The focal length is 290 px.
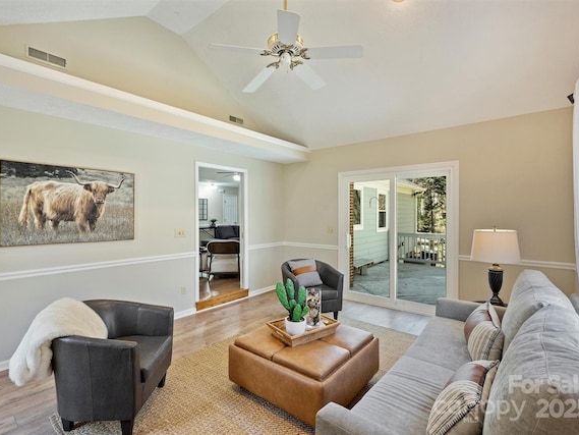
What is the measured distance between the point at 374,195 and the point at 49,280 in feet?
14.7

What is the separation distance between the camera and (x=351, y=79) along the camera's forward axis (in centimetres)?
372

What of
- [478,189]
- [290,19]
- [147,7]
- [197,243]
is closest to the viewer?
[290,19]

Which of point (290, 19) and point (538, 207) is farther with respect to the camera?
point (538, 207)

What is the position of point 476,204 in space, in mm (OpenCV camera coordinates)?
(2480, -176, 3825)

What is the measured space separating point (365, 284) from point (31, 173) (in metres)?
4.76

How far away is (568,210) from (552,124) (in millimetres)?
1001

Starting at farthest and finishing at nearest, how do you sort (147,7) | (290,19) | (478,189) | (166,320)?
(478,189) → (147,7) → (166,320) → (290,19)

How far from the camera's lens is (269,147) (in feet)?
15.2

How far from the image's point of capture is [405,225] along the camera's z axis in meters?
4.52

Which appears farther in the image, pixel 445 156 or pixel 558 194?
pixel 445 156

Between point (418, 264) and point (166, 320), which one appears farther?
point (418, 264)

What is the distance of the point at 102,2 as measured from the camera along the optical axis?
104 inches

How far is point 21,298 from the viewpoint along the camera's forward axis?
2.89 meters

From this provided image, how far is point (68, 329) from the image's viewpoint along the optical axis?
1.86m

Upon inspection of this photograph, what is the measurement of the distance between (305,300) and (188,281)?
247cm

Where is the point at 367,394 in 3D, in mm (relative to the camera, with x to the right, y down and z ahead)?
(455, 1028, 1674)

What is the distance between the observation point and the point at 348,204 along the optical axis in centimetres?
503

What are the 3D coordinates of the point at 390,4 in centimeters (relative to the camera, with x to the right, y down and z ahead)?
(98, -207, 280)

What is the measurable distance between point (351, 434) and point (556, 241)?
3.58 meters

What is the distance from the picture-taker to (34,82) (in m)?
2.42

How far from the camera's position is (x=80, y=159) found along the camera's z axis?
128 inches

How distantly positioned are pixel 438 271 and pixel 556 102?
2473mm
